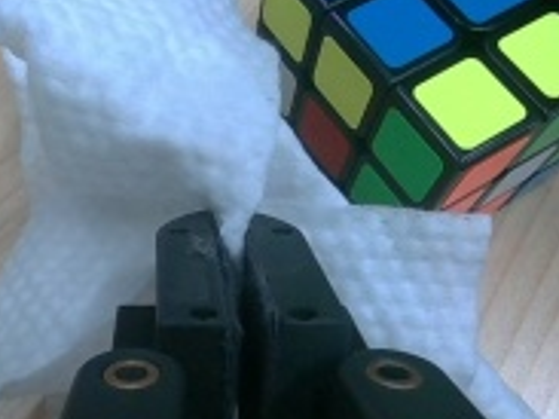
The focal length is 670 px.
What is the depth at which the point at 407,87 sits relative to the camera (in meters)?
0.118

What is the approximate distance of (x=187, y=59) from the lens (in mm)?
88

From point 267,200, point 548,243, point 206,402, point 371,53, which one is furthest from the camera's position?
point 548,243

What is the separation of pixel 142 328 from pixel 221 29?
4.5 cm

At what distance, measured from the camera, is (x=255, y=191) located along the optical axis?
8.8 cm

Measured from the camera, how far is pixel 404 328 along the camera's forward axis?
9.8 cm

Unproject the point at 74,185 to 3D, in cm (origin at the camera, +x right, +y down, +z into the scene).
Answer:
(-2.9, -0.4, 9.0)

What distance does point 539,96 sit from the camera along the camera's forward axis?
0.119 meters

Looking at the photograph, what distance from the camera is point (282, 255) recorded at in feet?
0.262

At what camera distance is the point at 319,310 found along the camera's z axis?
2.62 inches

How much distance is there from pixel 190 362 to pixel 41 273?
0.150 feet

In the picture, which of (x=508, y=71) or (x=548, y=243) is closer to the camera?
(x=508, y=71)

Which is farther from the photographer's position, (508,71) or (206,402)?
(508,71)

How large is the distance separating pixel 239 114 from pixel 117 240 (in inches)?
1.04

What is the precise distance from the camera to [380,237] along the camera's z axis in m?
0.098

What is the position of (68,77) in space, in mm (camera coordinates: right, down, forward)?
(-26, -16, 80)

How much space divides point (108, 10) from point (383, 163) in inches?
2.49

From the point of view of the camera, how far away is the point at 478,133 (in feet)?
0.378

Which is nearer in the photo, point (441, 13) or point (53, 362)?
point (53, 362)

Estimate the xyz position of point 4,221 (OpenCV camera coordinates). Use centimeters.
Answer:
(-6.9, 0.3, 15.7)

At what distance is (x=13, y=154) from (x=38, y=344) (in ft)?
0.272

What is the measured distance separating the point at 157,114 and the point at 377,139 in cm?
5.6

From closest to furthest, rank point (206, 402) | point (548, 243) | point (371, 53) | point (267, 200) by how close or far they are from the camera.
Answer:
1. point (206, 402)
2. point (267, 200)
3. point (371, 53)
4. point (548, 243)
